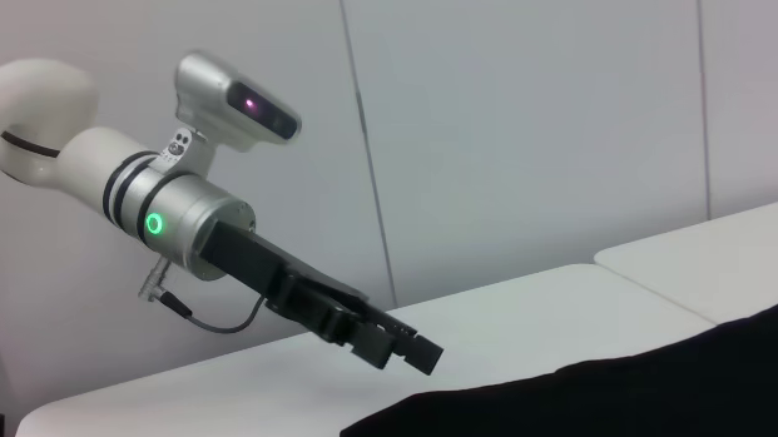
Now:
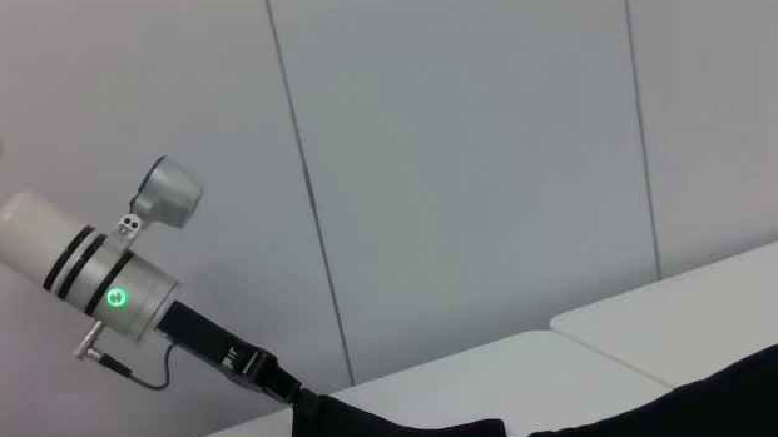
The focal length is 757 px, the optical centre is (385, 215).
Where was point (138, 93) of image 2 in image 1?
[197, 10]
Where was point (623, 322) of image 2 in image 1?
[669, 259]
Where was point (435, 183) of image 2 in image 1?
[487, 113]
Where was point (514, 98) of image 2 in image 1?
[573, 28]
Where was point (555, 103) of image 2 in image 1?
[615, 34]
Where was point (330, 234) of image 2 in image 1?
[380, 160]
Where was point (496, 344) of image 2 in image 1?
[539, 275]
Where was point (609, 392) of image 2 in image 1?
[651, 325]
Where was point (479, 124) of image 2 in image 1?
[535, 54]
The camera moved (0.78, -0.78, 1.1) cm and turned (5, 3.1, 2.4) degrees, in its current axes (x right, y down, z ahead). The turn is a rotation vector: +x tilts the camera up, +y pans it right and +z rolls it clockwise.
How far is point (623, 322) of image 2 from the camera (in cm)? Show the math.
In image 1: (669, 259)
Lens distortion: small
Without the rotation = (669, 259) rotated by (-5, -3.1, -2.4) degrees = (628, 313)
Parallax in y = 313 - 322 = -9 px, too small to triangulate
Depth: about 81.3 cm
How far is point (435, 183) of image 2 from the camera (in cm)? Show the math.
In image 1: (487, 113)
Lens distortion: small
Without the rotation = (487, 113) rotated by (-5, -3.1, -2.4) degrees = (442, 177)
Parallax in x = 442 - 435 = 7 px, too small to triangulate
Depth: about 85.4 cm
